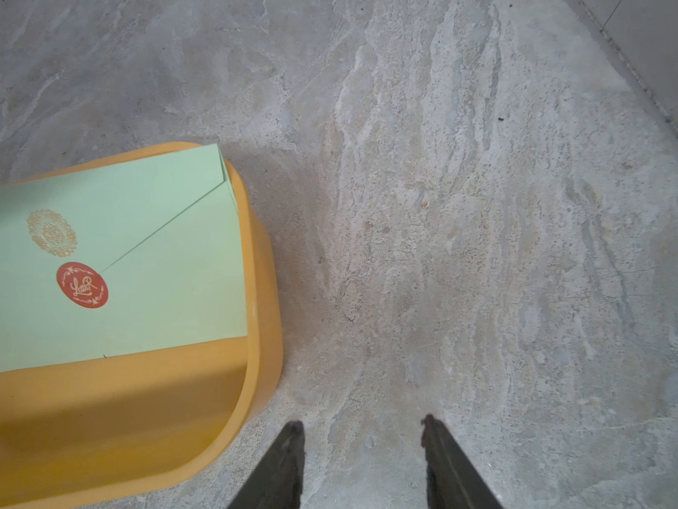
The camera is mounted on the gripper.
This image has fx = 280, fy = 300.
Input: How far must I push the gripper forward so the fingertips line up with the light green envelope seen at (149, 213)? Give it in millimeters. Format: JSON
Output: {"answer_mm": 91}
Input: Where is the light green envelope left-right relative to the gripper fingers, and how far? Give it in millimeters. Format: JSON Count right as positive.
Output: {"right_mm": -120}
